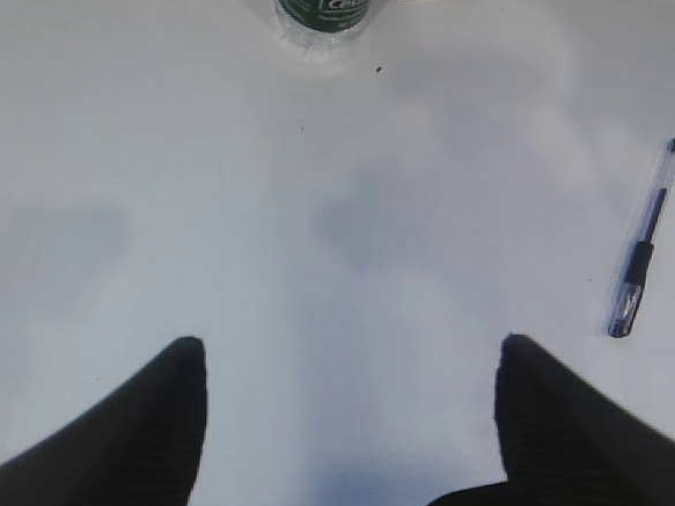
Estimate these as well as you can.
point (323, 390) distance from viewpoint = 332 mm
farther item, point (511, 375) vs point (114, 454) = point (511, 375)
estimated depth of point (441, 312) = 353 mm
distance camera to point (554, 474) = 94 mm
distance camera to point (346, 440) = 331 mm
